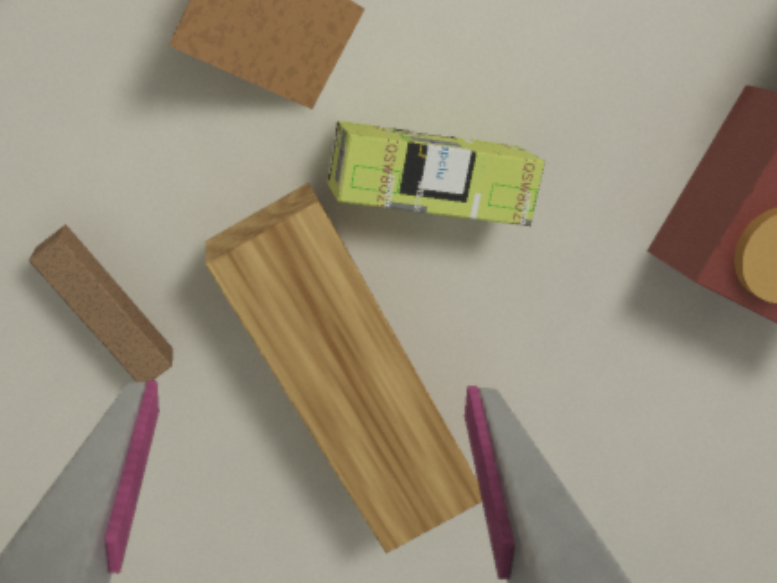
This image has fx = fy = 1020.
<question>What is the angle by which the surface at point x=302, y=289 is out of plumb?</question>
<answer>90 degrees.</answer>
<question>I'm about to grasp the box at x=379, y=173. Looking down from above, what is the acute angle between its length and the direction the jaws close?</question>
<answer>8 degrees.</answer>
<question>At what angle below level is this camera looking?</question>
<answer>70 degrees.</answer>
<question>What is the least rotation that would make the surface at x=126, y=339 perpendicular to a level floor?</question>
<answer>90 degrees.</answer>
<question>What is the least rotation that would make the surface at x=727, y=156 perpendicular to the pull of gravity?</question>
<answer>90 degrees.</answer>
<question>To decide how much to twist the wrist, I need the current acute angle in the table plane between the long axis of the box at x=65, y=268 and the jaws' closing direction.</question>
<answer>53 degrees.</answer>
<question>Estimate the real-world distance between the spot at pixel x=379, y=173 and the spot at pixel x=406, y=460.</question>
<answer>0.12 m.</answer>
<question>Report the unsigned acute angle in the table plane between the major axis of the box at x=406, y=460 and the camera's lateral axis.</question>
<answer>62 degrees.</answer>
